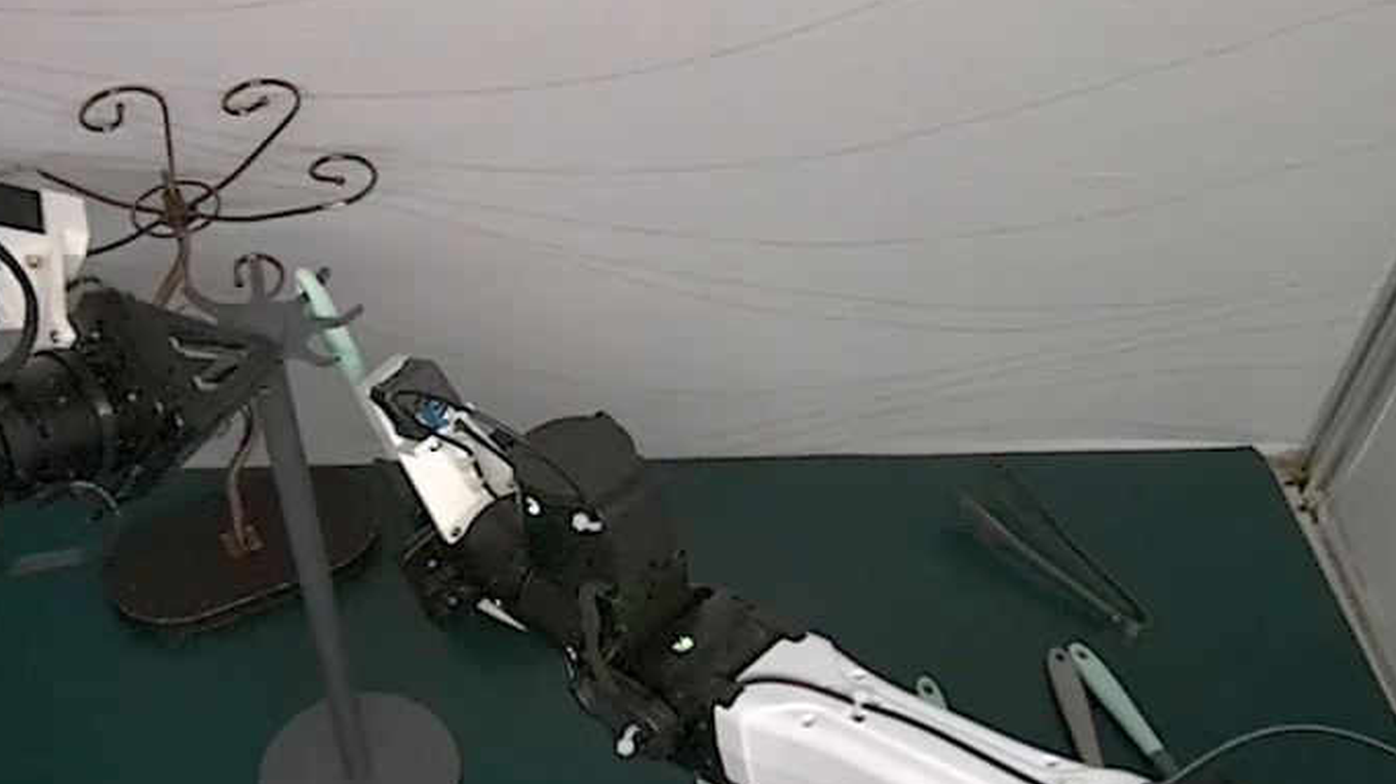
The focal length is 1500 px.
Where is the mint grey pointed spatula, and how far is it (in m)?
(1087, 665), 1.112 m
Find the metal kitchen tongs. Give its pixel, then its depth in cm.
(1132, 614), 114.3 cm
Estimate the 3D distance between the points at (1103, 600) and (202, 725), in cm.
68.2
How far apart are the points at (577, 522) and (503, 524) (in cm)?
9.9
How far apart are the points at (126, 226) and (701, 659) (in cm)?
48.9
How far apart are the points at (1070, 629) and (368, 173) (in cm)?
62.8
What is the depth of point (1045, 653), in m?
1.111
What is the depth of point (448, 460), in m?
0.745
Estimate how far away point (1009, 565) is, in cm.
119.0
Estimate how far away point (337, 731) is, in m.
1.005
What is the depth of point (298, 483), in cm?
81.5
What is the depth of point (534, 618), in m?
0.736
